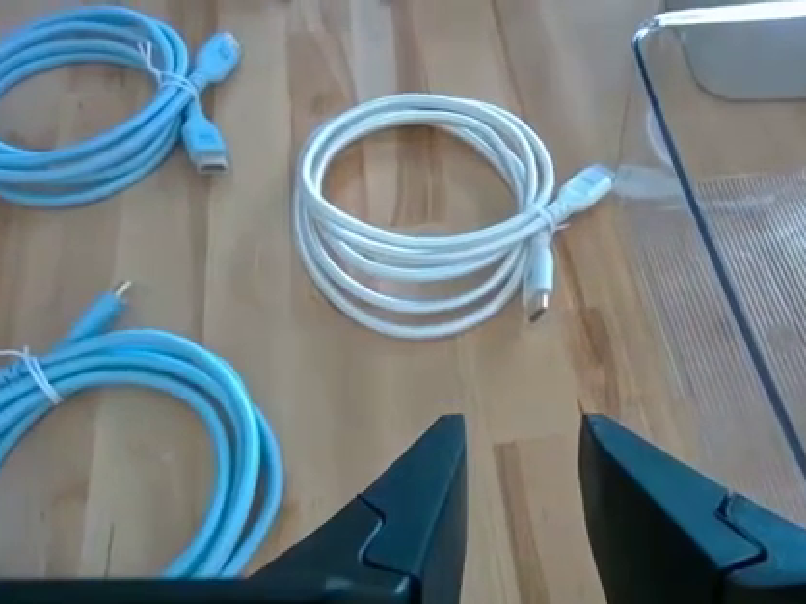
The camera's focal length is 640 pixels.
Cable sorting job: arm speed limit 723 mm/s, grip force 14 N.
1. Please report the distance between the lens and the white coil @ <423, 211>. [cm] Tell me briefly.
34.6 cm, roughly.
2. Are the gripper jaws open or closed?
Open.
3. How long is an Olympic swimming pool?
50 metres.
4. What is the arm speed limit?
The arm speed limit is 723 mm/s.
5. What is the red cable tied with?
No cable is red; they're blue and white.
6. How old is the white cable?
Can't tell from the photo.
